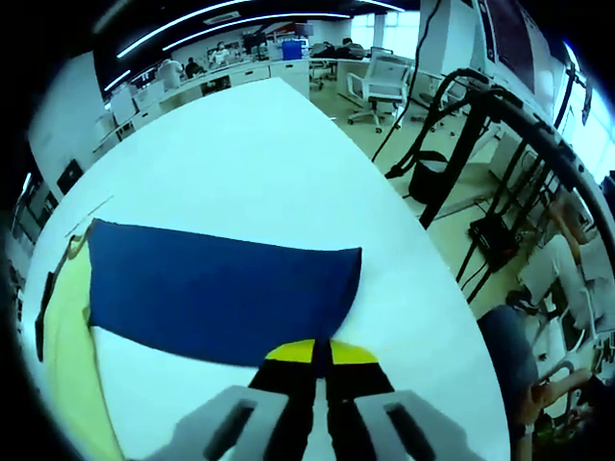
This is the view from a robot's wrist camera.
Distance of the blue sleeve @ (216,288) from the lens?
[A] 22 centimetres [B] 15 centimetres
[B] 15 centimetres
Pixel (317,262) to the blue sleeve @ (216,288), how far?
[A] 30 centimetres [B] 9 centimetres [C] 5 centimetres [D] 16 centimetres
[B] 9 centimetres
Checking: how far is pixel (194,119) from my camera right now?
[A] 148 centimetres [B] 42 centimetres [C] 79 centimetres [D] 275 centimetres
[B] 42 centimetres
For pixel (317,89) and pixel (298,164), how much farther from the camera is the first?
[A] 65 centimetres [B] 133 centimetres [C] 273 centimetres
[C] 273 centimetres
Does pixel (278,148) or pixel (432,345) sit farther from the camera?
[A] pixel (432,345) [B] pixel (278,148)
[B] pixel (278,148)
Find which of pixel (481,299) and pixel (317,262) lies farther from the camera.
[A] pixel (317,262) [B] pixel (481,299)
[B] pixel (481,299)
